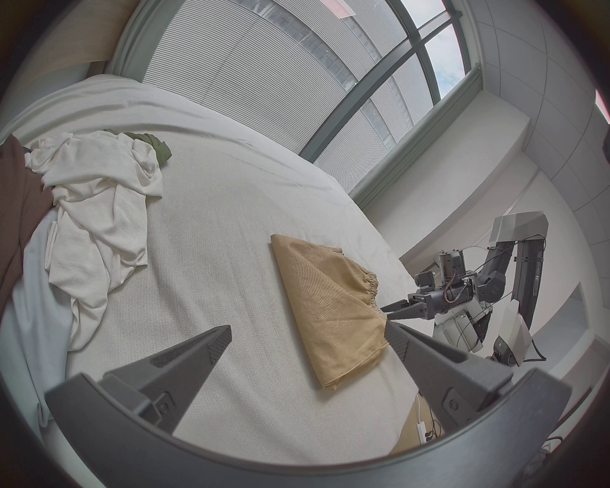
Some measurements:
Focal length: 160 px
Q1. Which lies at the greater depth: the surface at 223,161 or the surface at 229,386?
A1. The surface at 223,161

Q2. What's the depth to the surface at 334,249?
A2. Roughly 41.6 centimeters

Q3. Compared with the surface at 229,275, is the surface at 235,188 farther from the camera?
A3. Yes

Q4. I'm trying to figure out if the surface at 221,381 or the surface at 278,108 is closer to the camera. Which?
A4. The surface at 221,381

